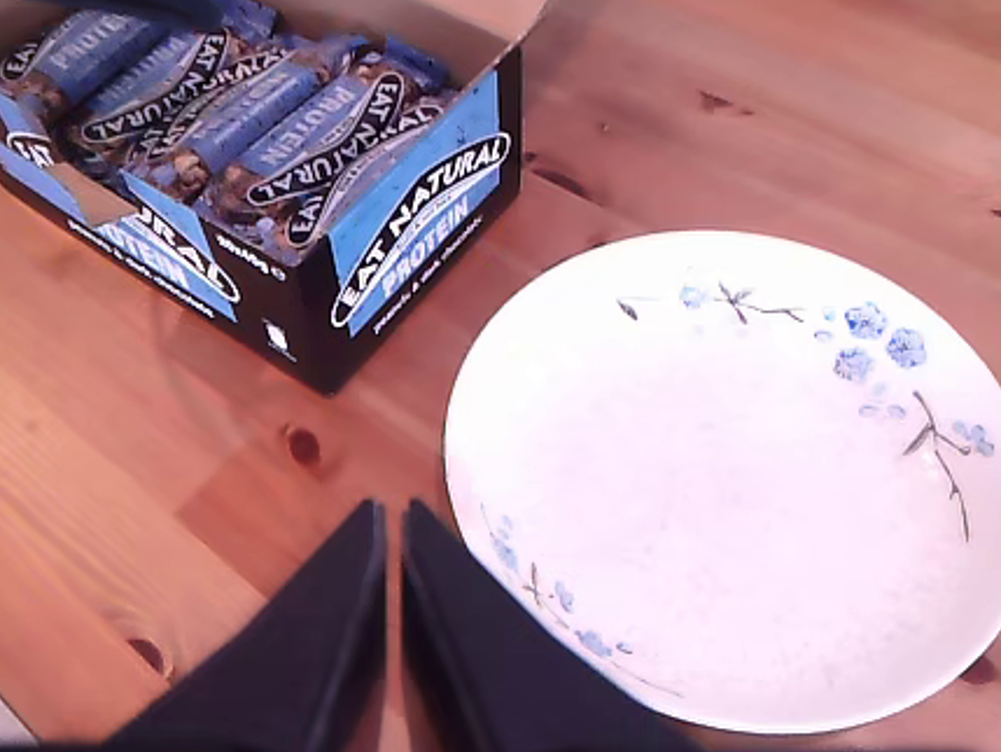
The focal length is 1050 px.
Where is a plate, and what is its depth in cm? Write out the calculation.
Pixel: (736, 463)
Endpoints: (545, 273), (951, 679)
Apparent size = √((951 − 545)² + (679 − 273)²) = 574 px
Physical size ≈ 19.4 cm
Depth = focal length × physical size / apparent size = 1050 × 19.4 / 574 = 35.5 cm
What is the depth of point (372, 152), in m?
0.437
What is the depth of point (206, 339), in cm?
46.8
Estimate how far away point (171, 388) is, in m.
0.455
